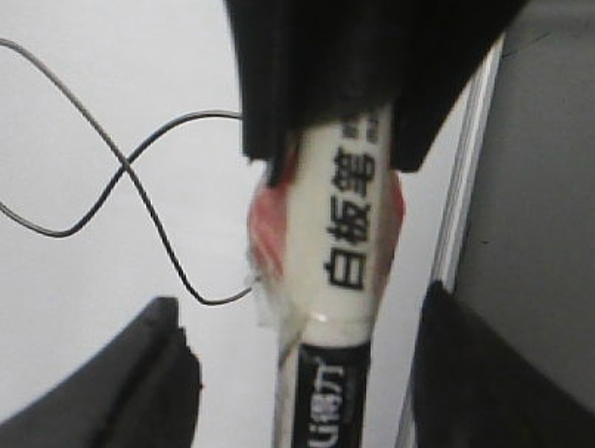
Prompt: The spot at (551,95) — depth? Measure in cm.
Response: 122.2 cm

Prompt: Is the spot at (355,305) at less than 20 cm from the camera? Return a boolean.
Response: true

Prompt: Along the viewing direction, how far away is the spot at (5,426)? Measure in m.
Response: 0.074 m

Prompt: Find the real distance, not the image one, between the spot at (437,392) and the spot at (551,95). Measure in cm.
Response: 121.6 cm

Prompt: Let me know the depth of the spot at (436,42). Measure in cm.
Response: 9.2 cm

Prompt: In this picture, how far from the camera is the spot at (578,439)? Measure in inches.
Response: 2.9 in

